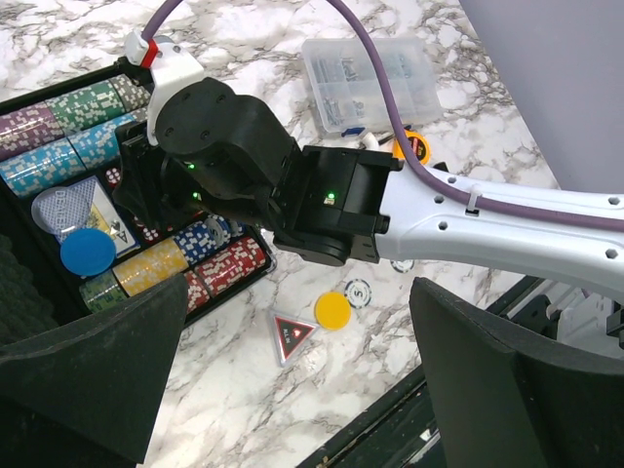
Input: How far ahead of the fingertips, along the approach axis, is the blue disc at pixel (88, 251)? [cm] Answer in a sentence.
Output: Depth-wise, along the approach, the blue disc at pixel (88, 251) lies in front of the fingers by 15.9 centimetres.
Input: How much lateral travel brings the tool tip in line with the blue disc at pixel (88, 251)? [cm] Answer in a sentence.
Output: The side offset from the fingertips to the blue disc at pixel (88, 251) works out to 22.7 centimetres to the left.
